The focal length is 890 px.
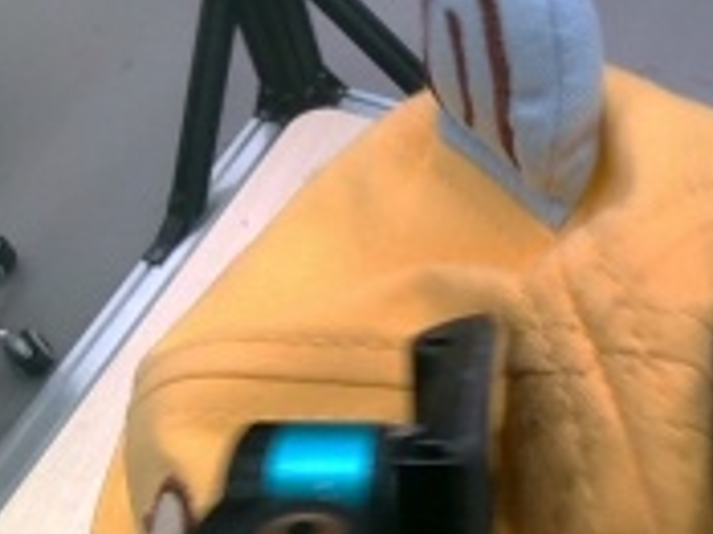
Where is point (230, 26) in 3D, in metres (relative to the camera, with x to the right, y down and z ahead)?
(-0.169, -0.337, 1.340)

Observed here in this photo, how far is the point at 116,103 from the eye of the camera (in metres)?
1.609

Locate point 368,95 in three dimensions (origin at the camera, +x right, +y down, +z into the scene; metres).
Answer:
(0.029, -0.292, 1.579)

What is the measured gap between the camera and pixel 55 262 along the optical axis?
1414 millimetres

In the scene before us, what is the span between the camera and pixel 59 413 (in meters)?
1.235

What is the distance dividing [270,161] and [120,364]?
15.8 centimetres

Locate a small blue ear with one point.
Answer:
(527,46)

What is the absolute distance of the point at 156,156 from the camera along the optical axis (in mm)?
1514

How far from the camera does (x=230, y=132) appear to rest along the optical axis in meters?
1.578

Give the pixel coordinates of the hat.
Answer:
[609,368]

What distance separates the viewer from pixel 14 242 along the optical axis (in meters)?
1.453

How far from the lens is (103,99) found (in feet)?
5.329

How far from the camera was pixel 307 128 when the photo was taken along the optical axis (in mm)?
587
